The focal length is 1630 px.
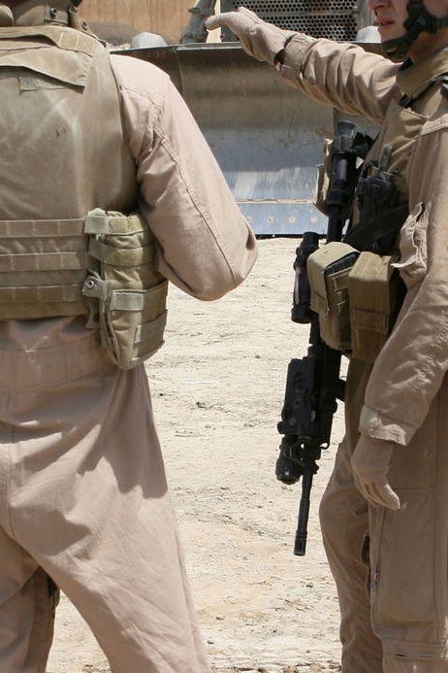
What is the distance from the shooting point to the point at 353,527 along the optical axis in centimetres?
336

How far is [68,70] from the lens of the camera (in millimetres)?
2575

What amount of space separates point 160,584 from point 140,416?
0.28 metres

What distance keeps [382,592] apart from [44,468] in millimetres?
831

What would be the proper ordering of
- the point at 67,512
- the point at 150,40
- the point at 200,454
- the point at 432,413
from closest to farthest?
the point at 67,512, the point at 432,413, the point at 200,454, the point at 150,40

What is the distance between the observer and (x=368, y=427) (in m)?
2.95

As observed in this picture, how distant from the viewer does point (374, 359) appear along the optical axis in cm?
314

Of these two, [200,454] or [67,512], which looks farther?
[200,454]

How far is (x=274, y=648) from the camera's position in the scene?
4199 millimetres

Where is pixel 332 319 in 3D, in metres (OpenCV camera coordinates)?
(0.21, -0.03, 3.15)

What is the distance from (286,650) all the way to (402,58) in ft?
5.47

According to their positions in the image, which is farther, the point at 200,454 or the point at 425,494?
the point at 200,454

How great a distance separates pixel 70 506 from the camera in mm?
2613

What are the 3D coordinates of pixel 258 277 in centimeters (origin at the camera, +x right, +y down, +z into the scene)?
(19, -33, 908)

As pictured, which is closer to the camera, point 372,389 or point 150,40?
point 372,389

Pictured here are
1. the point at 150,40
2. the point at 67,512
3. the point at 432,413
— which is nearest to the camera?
the point at 67,512

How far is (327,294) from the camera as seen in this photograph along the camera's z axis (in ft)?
10.3

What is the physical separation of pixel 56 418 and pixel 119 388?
5.2 inches

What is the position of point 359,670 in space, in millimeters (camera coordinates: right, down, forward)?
(285, 704, 3474)

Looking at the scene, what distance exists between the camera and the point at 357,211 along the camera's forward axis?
3224 millimetres

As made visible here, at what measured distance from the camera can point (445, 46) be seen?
3155 millimetres

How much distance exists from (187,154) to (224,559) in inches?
94.8

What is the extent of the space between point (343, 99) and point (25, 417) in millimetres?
1263
